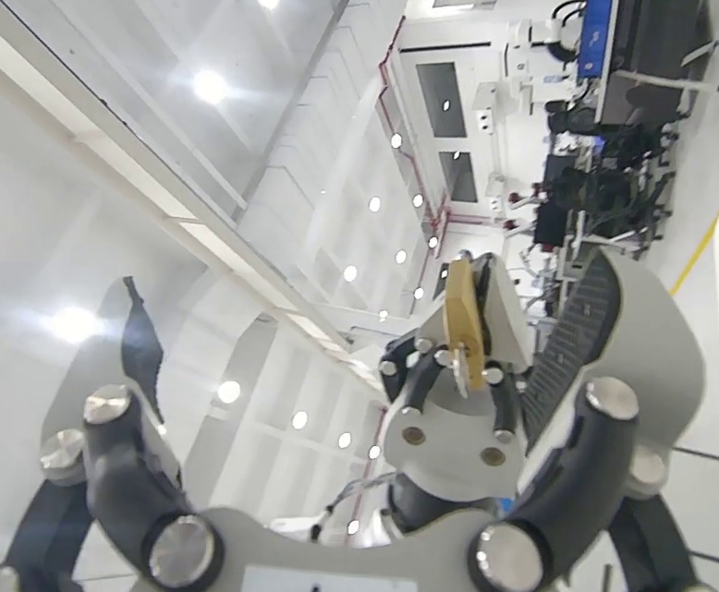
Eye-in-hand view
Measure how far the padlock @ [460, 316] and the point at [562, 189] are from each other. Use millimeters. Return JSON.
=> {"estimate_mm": 5493}
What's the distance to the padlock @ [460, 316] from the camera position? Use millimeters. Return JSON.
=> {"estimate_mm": 178}
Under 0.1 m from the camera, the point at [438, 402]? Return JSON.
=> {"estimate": false}
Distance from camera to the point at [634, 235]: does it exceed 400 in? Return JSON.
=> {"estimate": false}
